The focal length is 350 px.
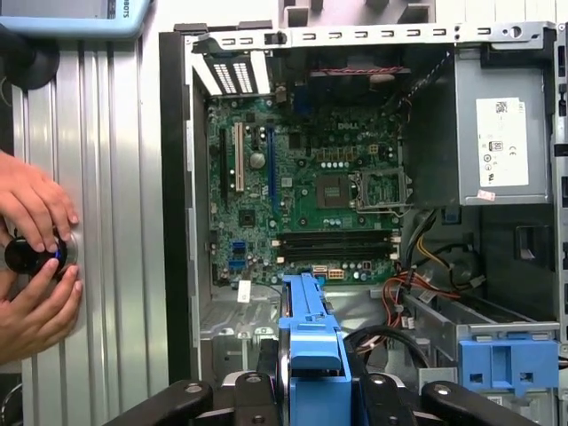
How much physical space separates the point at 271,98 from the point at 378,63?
0.576ft

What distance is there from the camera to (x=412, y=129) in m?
0.417

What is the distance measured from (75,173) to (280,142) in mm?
282

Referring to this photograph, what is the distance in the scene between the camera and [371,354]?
46.5cm

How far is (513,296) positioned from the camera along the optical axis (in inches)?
15.10

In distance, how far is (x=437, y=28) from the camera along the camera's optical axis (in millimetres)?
293

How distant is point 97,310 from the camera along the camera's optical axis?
18.74 inches

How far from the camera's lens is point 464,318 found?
1.245 ft

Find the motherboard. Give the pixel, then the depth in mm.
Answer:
(311, 177), 451 mm

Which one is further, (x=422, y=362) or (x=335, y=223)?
(x=335, y=223)

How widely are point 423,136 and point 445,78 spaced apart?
72mm

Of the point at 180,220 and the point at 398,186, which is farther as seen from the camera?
the point at 398,186

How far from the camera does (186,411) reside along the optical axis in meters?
0.094

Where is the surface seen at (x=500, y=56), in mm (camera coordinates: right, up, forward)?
(186, 139, 298)

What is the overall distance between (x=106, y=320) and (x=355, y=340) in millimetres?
332

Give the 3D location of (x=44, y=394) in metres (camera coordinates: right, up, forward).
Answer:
(-0.328, -0.243, 0.476)

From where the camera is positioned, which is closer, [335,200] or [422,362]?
[422,362]

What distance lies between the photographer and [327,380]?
0.114 m
